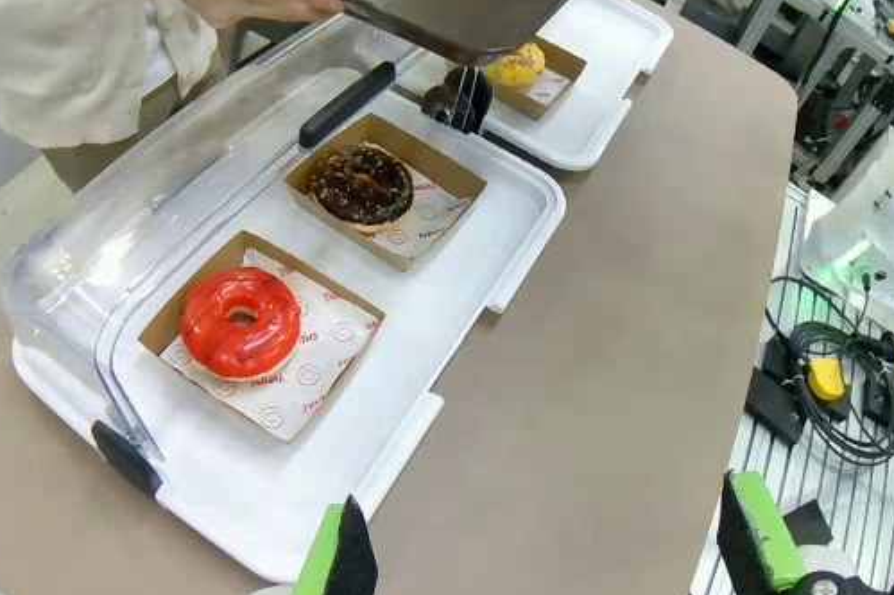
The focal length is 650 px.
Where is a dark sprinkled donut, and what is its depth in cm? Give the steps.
Location: (362, 183)
Endpoints: (310, 184), (412, 184)
Span in pixels = 412 - 310 = 102 px
Physical span ~ 9.2 cm
Distance from the camera = focal length * physical span / span in pixels = 650 * 9.2 / 102 = 58.6 cm
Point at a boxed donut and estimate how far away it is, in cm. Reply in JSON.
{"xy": [441, 189], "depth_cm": 61.4}
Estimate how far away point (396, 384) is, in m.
0.493
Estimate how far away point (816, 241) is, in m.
0.990
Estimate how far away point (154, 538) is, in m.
0.386
